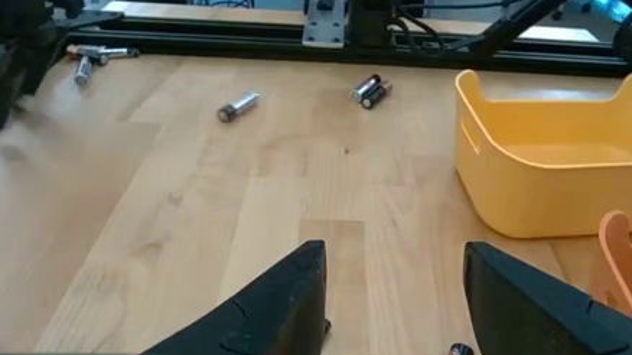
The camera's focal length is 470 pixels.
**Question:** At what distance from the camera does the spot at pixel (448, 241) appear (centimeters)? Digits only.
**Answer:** 34.1

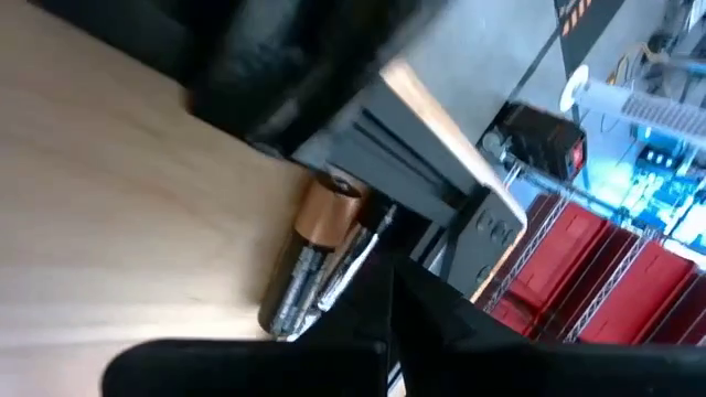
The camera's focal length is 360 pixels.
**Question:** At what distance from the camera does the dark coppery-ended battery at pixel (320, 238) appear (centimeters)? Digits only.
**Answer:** 9.5

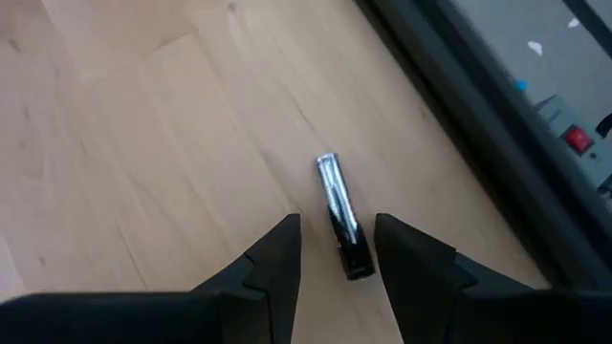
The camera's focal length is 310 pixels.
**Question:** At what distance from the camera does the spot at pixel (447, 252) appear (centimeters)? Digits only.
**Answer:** 7.7

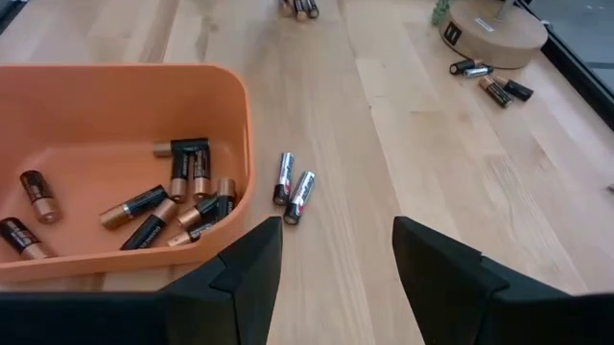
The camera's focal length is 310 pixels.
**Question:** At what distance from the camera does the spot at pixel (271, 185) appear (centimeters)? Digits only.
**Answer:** 27.8

